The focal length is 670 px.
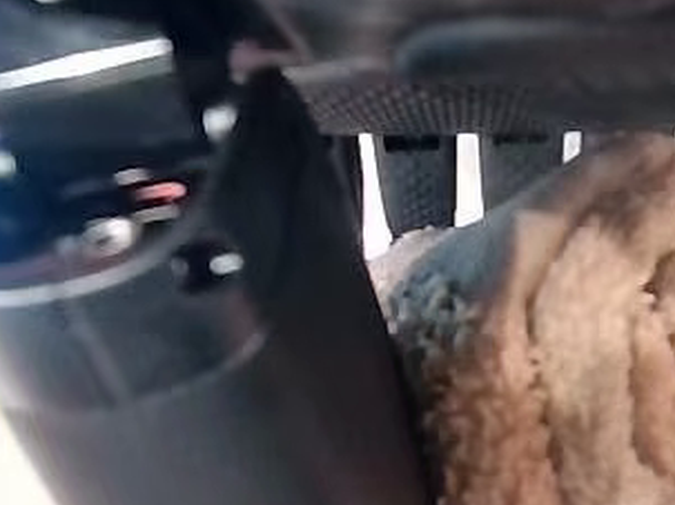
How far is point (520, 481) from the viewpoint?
0.078 meters

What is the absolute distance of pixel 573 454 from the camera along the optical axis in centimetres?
7.8

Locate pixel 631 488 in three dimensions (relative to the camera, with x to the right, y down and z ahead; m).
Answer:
(0.037, 0.030, 0.078)

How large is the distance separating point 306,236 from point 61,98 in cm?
2.2

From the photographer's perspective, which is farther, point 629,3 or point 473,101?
point 473,101

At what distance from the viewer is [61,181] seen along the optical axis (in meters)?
0.065

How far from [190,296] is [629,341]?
5.0 centimetres

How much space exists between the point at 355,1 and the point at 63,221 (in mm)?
31

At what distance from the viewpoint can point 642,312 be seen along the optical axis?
7.6 centimetres

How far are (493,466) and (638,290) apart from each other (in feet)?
0.090

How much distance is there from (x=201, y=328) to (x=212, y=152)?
1.5 cm

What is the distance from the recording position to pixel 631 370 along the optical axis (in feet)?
0.251

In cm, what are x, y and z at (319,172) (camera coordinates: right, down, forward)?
(-0.2, -0.8, 6.9)

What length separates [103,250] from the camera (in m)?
0.058

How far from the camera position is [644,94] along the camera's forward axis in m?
0.065

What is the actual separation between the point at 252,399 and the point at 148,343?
10 mm

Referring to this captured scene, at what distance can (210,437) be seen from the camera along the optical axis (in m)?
0.062

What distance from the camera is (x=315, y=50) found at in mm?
63

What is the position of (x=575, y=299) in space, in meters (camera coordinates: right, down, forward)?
(0.028, 0.005, 0.076)
